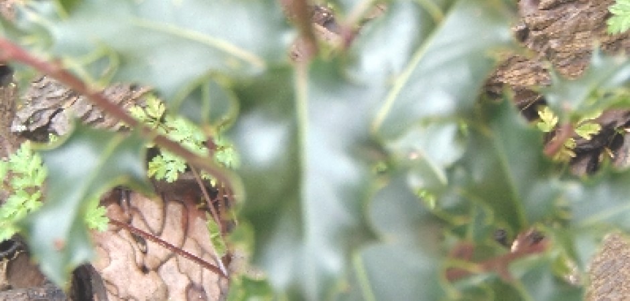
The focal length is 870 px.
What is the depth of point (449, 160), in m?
0.272
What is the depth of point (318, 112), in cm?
22.6
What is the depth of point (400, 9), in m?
0.246
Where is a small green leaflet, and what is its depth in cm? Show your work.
Pixel: (77, 192)
Endpoints: (39, 265), (114, 133)
Span in the image = sqrt((114 - 39)^2 + (265 - 133)^2) = 152 px
Actual span: about 4.3 cm
Distance from the camera = focal length * actual span / span in the image = 870 * 4.3 / 152 = 24.6 cm
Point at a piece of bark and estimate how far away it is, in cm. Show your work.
Pixel: (67, 107)
Endpoints: (16, 115), (147, 91)
Span in the image = sqrt((147 - 16)^2 + (115 - 91)^2) = 133 px
Actual span: about 6.5 cm
Distance from the camera = focal length * actual span / span in the image = 870 * 6.5 / 133 = 42.5 cm
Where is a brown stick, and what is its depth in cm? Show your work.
Pixel: (169, 247)
Endpoints: (109, 219), (227, 276)
Span in the image = sqrt((227 - 109)^2 + (276 - 219)^2) = 131 px
Actual span: about 6.0 cm
Distance from the camera = focal length * actual span / span in the image = 870 * 6.0 / 131 = 39.8 cm
